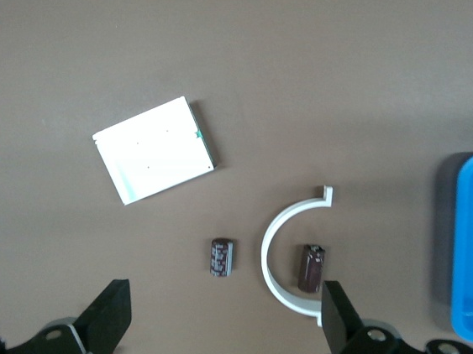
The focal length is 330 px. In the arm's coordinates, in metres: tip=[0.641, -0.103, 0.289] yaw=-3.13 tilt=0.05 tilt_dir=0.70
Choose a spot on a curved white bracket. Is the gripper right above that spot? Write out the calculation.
Curved white bracket: pixel (306, 306)
Spot straight below the gripper: (247, 194)
Error right in the image ≈ 0.079 m
Error up in the image ≈ -0.160 m
Image right, in the arm's axes = (cos(yaw), sin(yaw)) = (cos(-3.13), sin(-3.13)) = (-1.000, -0.012)
Image up, in the arm's axes = (-sin(yaw), cos(yaw)) = (0.012, -1.000)
Move = error right · image right + error up · image up = 0.079 · (-1.000, -0.012) + (-0.160) · (0.012, -1.000) = (-0.081, 0.159) m
Goal = tip + move = (0.641, -0.103) + (-0.081, 0.159) = (0.560, 0.056) m
Distance to move = √((-0.081)² + 0.159²) = 0.178 m
Lined up (within 0.02 m)? 0.178 ≥ 0.02, so no
